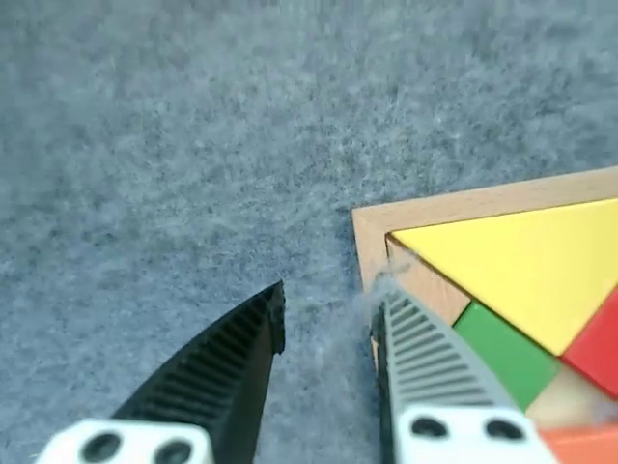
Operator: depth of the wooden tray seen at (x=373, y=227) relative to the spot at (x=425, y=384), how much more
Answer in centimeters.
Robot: 6.2
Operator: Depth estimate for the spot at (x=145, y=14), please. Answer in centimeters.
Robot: 15.8
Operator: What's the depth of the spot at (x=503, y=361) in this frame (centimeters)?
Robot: 14.3
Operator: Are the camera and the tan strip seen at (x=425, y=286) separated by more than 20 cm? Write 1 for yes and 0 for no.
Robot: 0
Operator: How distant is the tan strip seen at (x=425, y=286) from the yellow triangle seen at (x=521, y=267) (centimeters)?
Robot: 3.1
